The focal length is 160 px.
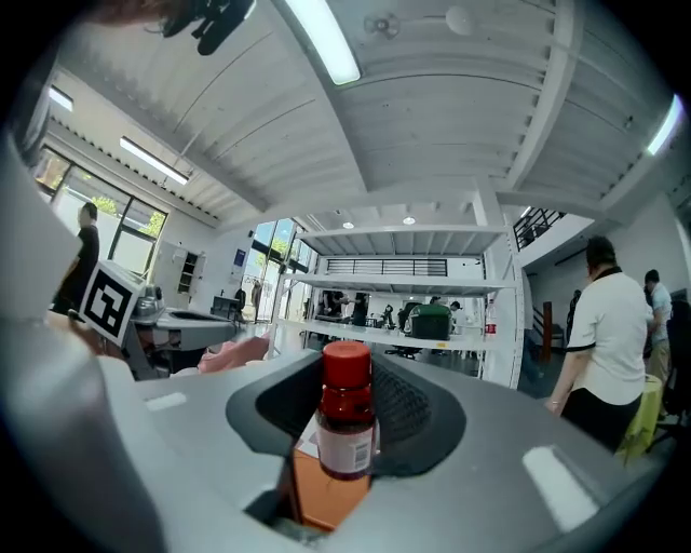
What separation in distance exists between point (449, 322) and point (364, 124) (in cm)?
185.7

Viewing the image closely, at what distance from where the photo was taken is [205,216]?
303.0 cm

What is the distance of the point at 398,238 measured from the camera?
137.0cm

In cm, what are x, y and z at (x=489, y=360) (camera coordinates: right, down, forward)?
(129.9, 78.8, 111.1)

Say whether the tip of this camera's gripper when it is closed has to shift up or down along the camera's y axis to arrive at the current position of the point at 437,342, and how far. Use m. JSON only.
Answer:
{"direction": "down", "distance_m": 0.386}

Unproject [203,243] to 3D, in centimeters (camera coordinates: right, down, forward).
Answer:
(-352.2, -75.4, 316.7)

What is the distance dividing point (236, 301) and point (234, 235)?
72.40 inches

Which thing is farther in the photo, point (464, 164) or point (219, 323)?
point (464, 164)

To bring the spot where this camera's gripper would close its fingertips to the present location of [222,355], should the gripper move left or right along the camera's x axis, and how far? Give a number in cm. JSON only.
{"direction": "left", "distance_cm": 102.5}

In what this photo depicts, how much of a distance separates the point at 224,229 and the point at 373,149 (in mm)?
3755

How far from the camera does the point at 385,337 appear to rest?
1.057 metres

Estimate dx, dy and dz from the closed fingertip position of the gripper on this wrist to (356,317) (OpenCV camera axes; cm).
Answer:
(18.7, 82.8, 319.7)

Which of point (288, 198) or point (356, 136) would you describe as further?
point (288, 198)

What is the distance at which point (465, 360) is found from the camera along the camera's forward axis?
2.747 m

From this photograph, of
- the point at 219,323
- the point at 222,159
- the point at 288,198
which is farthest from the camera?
the point at 288,198

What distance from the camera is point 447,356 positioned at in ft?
9.941

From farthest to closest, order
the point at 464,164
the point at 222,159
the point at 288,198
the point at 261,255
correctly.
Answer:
the point at 261,255 > the point at 288,198 > the point at 222,159 > the point at 464,164

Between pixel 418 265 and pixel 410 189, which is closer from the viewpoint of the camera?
pixel 410 189

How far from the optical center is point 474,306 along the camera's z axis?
3.520 meters

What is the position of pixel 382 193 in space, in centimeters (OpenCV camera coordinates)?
(43.9, -102.5, 192.4)

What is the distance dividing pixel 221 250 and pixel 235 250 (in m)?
0.435

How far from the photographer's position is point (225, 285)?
12.298 ft

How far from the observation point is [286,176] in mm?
2028

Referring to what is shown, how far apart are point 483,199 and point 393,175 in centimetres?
109.5

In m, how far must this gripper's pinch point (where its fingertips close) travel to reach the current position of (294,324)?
1.347

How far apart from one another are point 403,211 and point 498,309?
6.232m

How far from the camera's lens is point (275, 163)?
178.2cm
